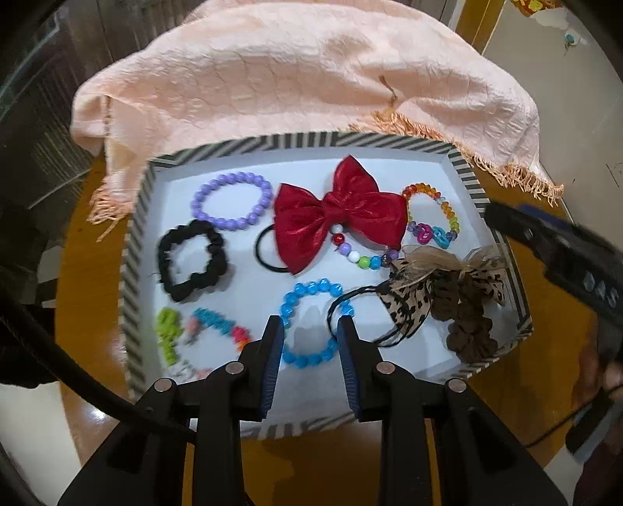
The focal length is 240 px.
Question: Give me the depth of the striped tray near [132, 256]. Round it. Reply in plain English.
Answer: Close to 6 inches.

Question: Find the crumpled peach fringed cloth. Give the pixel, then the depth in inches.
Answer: [304, 74], 8 inches

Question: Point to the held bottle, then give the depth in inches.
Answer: I don't see any held bottle in this image.

